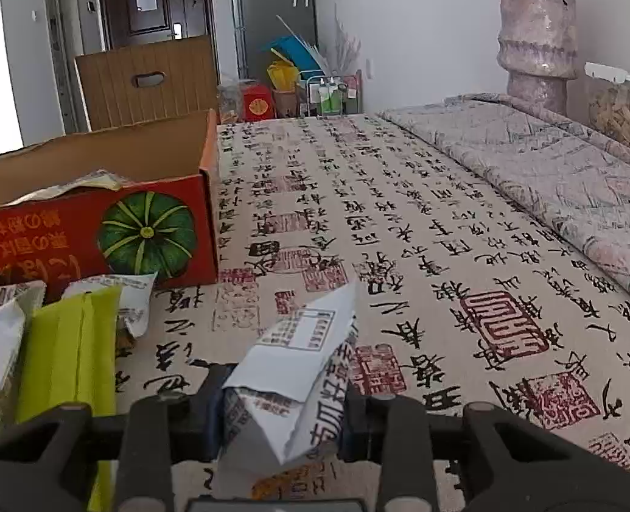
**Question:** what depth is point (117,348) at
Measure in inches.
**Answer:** Seen from the camera, point (117,348) lies at a depth of 8.4 in.

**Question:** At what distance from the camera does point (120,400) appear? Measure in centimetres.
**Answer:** Along the camera's viewing axis, point (120,400) is 18.5 cm out.

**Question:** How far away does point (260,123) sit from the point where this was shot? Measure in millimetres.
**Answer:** Relative to the camera, point (260,123) sits at a depth of 711 mm.

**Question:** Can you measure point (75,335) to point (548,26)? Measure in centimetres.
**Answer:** distance from point (75,335) to point (548,26) is roughly 68.7 cm

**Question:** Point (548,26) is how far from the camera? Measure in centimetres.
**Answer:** In this image, the depth of point (548,26) is roughly 53.8 cm.

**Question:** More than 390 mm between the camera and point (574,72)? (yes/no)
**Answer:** Yes.

